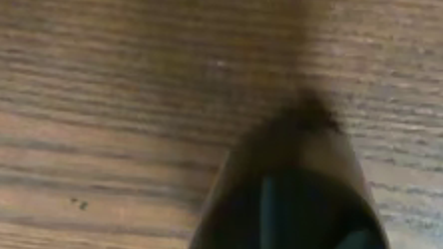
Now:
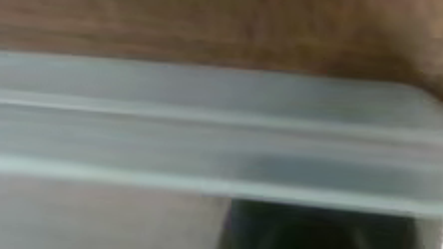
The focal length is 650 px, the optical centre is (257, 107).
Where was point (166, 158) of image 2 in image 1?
out of view
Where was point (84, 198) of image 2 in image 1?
out of view
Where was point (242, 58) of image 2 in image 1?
out of view
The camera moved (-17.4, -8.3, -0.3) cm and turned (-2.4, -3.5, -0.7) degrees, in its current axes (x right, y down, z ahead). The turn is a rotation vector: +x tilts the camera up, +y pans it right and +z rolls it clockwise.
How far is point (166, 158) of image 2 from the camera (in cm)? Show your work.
Match in image 1: out of view, so can't triangulate
Depth ≈ 17.1 cm
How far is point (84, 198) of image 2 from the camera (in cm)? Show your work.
Match in image 1: out of view, so can't triangulate
Depth ≈ 17.6 cm
